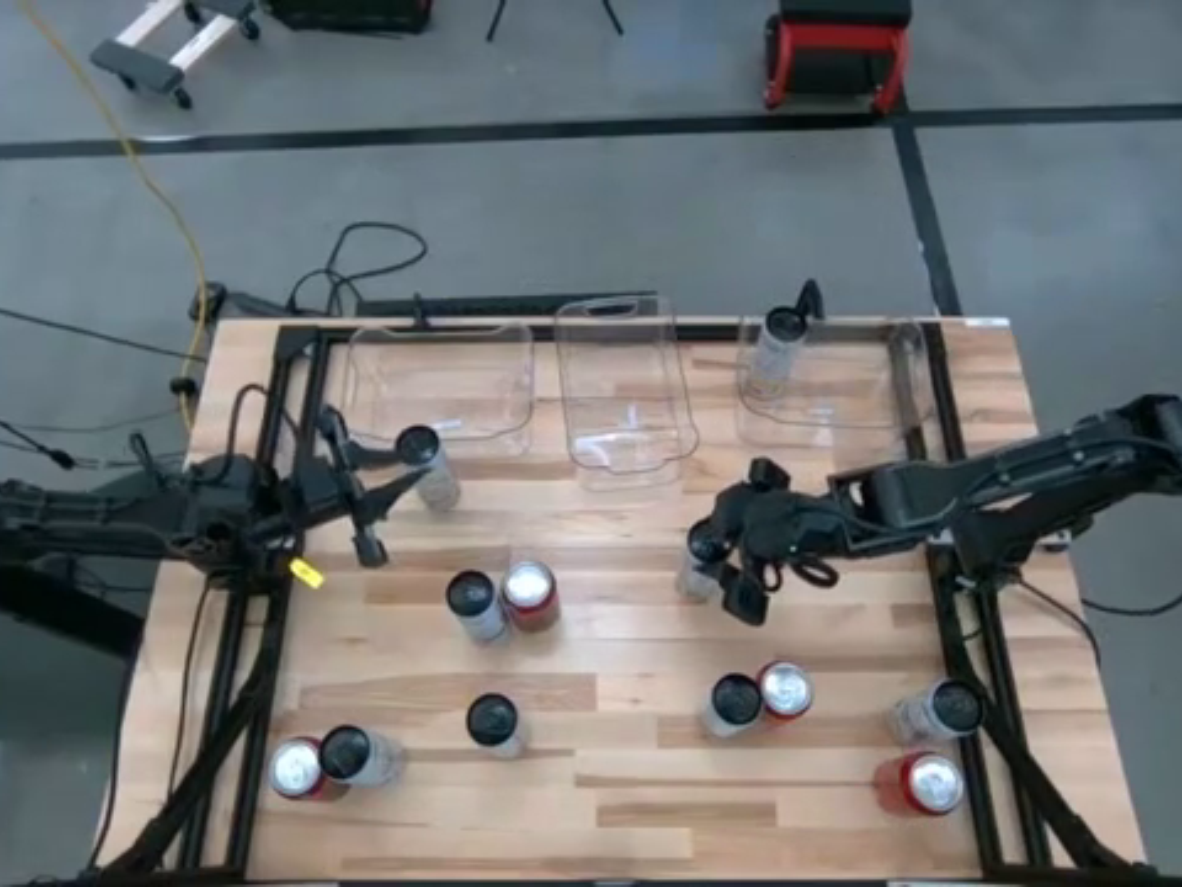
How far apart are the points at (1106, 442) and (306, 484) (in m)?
0.726
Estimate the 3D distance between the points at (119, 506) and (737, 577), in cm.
65.3
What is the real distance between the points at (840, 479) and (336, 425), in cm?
52.3
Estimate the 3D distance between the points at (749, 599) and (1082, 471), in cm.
32.5
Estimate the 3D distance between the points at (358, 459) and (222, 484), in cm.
13.5
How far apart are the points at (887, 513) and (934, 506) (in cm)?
4.0
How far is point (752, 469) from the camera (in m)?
0.878
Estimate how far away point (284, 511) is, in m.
0.821
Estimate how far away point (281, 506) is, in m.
0.821
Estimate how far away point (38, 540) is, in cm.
85.9
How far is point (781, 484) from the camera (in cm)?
88.1
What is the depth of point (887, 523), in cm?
71.5
